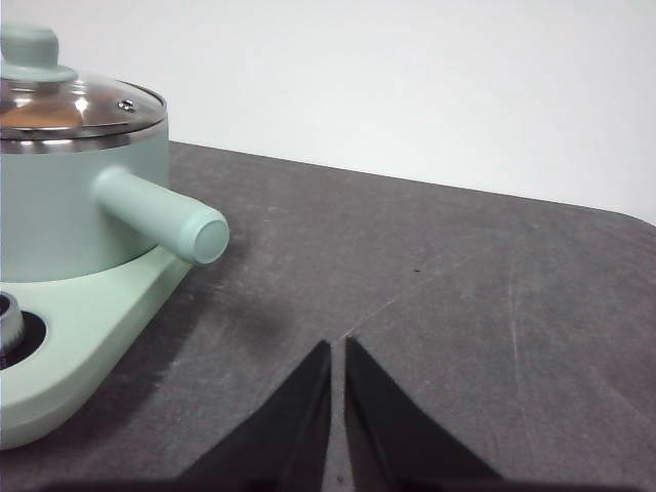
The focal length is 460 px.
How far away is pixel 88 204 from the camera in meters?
0.270

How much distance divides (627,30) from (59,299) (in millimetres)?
715

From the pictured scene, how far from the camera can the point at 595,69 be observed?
63.3 centimetres

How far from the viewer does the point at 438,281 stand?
457 millimetres

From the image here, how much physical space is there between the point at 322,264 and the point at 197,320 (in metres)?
0.142

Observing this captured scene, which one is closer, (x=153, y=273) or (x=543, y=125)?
(x=153, y=273)

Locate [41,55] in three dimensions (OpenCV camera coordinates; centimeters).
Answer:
(-17.8, -11.4, 28.0)

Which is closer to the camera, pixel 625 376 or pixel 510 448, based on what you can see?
pixel 510 448

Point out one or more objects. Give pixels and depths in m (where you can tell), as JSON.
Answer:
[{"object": "glass lid", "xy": [76, 101]}, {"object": "steamer", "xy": [62, 206], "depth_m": 0.262}]

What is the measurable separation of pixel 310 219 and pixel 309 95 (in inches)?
9.49

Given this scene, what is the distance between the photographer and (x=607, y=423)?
0.315 m

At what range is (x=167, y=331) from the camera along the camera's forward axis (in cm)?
33.6

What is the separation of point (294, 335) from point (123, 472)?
14.6cm

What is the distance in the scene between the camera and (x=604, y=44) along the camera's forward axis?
24.39 inches

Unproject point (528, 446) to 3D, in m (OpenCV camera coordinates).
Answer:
(0.119, 0.125, 0.288)

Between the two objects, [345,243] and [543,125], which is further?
[543,125]

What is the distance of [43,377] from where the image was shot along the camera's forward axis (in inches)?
8.43

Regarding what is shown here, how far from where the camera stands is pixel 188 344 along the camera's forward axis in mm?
327
